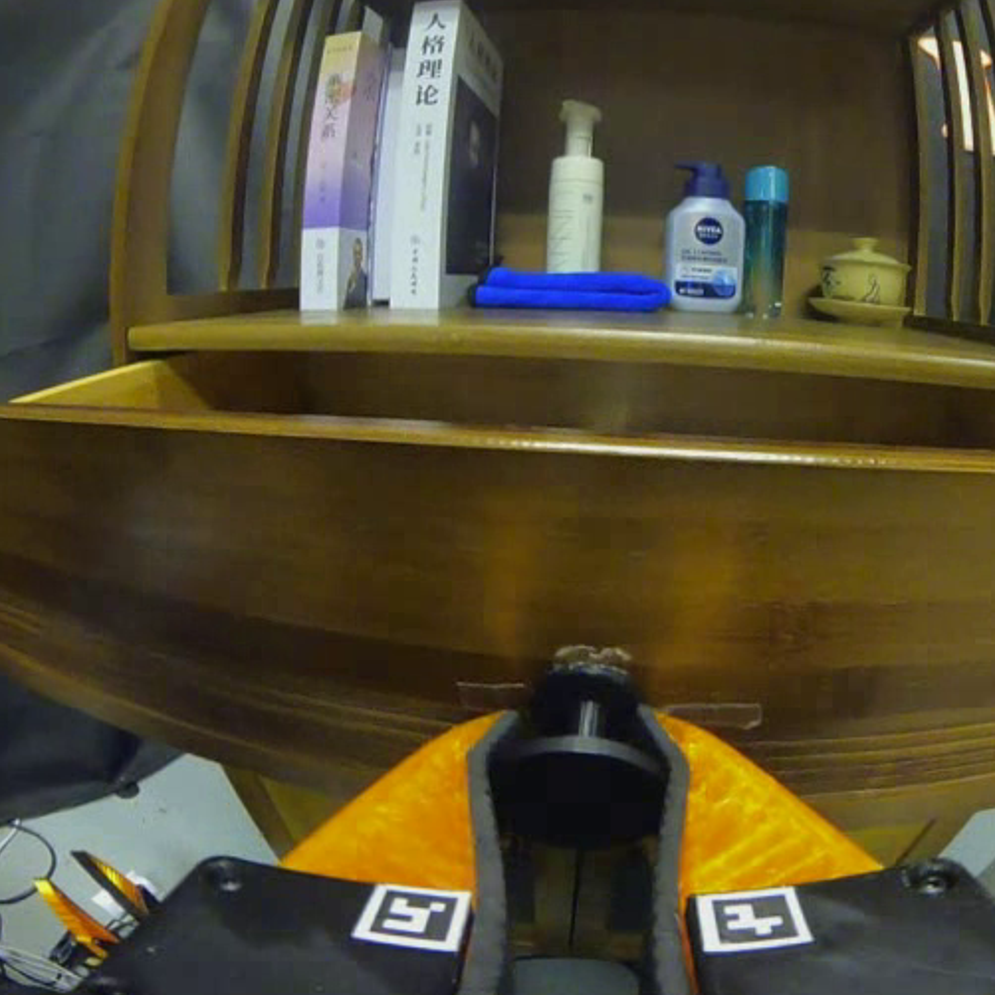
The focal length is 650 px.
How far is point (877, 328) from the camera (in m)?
0.490
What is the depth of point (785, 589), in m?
0.137
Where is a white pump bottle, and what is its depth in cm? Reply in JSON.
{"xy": [575, 189], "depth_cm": 47.1}
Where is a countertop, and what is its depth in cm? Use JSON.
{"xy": [894, 349], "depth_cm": 27.2}
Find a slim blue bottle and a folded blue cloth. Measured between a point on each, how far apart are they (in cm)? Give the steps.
Slim blue bottle: at (764, 240), depth ≈ 47.9 cm
Folded blue cloth: at (565, 296), depth ≈ 43.7 cm
Offset in the image plane ≈ 17.1 cm
Depth offset = 47.9 - 43.7 = 4.2 cm
Straight-line distance = √(offset in the image plane² + depth offset²) = √(17.1² + 4.2²) = 17.6 cm
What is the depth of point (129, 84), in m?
0.611
